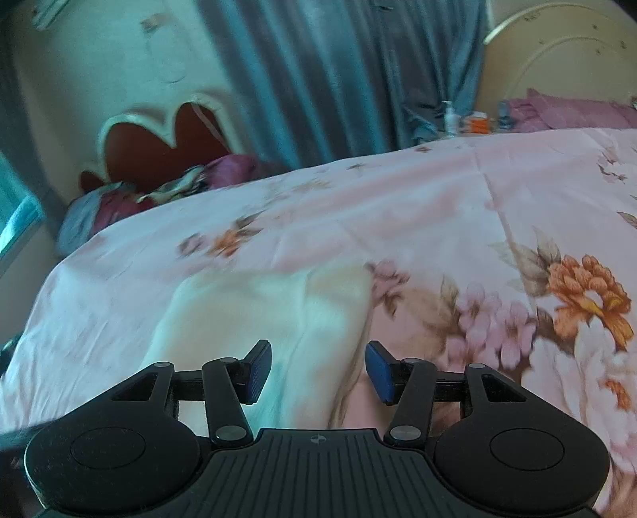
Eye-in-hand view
1. Is the spot at pixel [141, 156] less than 3700 millimeters out from the lens? Return a boolean.
true
2. Which one is more in the foreground, the red heart-shaped headboard @ [159, 139] or the sheet @ [398, 207]?
the sheet
3. If you measured straight from the red heart-shaped headboard @ [159, 139] to the sheet @ [398, 207] with a ruler, what would you get? No need to be exact.
1677 millimeters
4. Estimate how far from the lens the spot at pixel [243, 149] is. No need to be exact.
1481 millimeters
5. How far does the spot at pixel [145, 322] lie from the point of view of this shot? No need to be exact.
306 millimeters
6. Could you estimate how far the spot at pixel [466, 360] is from the camera? No need to be exact.
175 millimeters
